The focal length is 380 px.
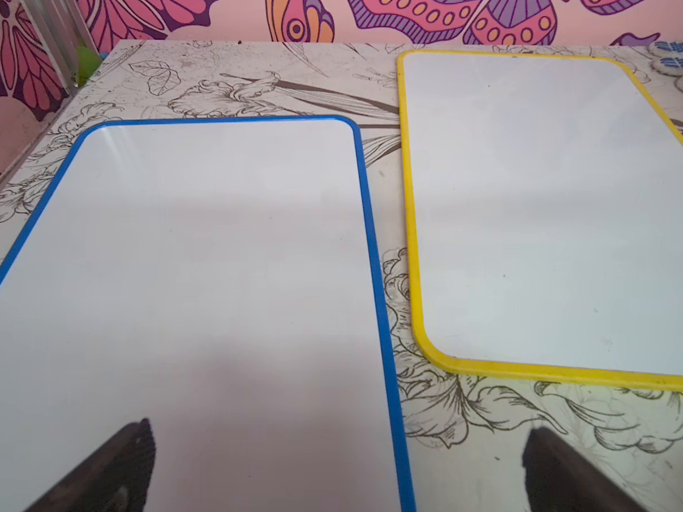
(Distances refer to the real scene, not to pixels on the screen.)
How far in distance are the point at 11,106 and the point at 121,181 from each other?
191mm

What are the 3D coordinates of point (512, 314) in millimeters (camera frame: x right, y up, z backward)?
(89, -28, -202)

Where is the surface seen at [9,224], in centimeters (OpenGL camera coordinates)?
(-20.7, 1.9, -23.4)

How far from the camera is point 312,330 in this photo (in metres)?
0.20

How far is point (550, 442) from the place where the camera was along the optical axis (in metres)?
0.09

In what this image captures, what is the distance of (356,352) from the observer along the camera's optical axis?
19.0cm

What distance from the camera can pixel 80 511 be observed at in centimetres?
7.1

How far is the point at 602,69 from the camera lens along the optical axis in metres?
0.35

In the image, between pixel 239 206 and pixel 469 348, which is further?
pixel 239 206

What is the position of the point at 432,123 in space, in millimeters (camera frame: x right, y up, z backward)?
(72, 100, -299)

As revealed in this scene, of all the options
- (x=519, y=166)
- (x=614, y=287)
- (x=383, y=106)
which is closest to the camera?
(x=614, y=287)

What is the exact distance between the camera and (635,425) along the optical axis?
0.566 feet

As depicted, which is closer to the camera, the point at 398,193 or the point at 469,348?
the point at 469,348

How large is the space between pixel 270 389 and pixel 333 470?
4.2cm

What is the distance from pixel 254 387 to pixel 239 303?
0.04m

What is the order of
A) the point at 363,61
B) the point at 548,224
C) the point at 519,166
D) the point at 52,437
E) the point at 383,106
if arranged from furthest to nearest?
1. the point at 363,61
2. the point at 383,106
3. the point at 519,166
4. the point at 548,224
5. the point at 52,437

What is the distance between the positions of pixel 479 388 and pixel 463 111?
0.704 ft

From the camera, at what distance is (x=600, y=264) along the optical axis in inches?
8.70

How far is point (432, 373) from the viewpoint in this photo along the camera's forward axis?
0.18 meters

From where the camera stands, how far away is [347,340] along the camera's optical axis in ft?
0.63

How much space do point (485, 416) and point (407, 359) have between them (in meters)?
0.04

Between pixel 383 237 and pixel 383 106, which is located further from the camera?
pixel 383 106
